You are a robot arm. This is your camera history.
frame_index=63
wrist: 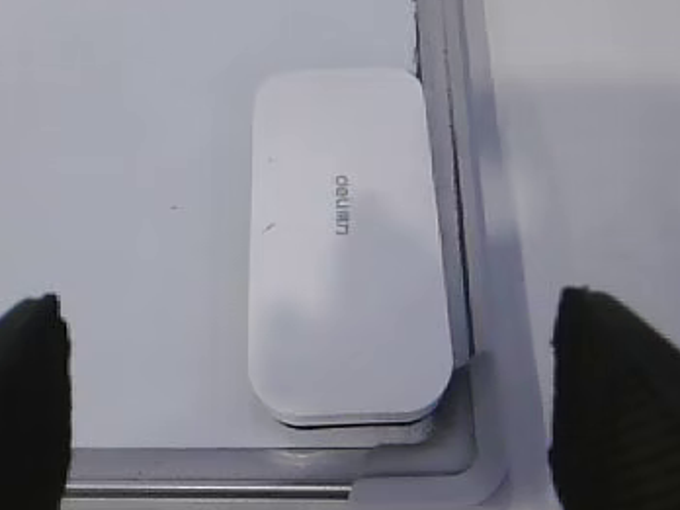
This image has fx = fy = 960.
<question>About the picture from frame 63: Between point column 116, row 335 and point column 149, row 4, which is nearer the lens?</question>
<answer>Point column 116, row 335</answer>
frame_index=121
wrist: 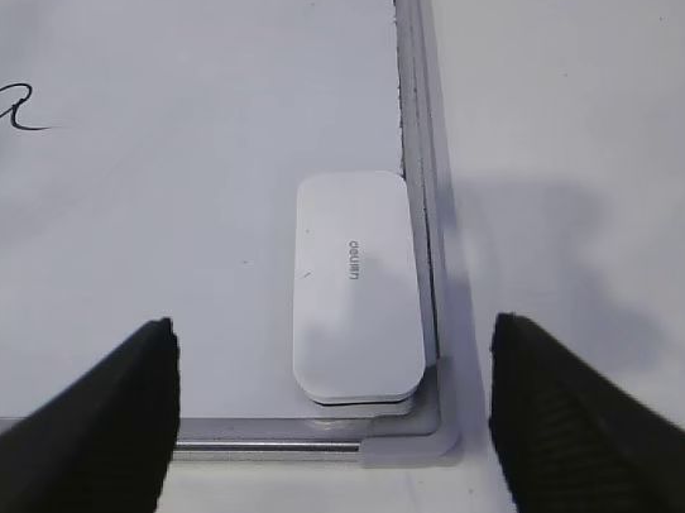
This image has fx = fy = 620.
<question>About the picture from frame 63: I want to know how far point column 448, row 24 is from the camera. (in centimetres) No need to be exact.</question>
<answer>Around 39cm</answer>
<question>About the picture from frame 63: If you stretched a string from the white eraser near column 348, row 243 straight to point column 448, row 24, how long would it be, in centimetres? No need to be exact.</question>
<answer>Around 13cm</answer>
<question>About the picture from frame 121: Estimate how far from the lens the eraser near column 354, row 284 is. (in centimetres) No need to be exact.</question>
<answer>Around 31cm</answer>
